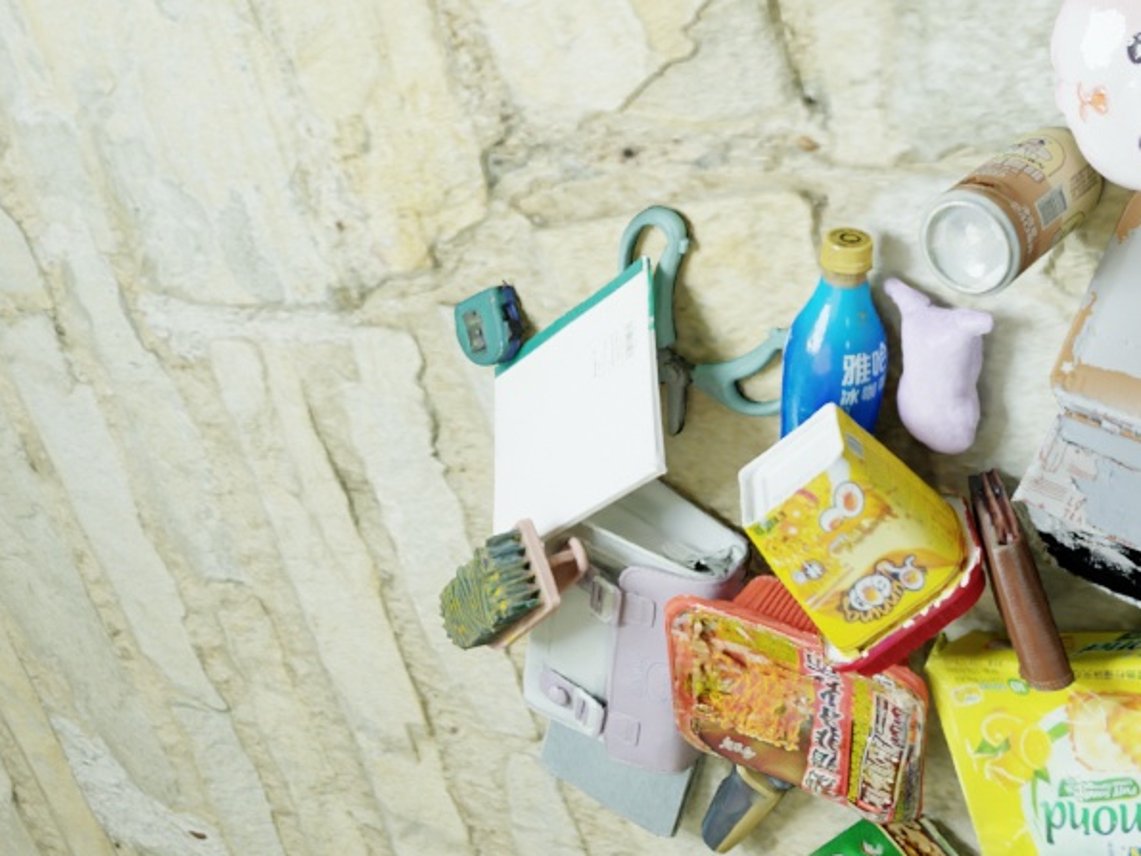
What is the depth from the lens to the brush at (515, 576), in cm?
119.5
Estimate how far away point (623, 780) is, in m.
1.358
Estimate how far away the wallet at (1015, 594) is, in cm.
104.3
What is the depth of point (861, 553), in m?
0.986
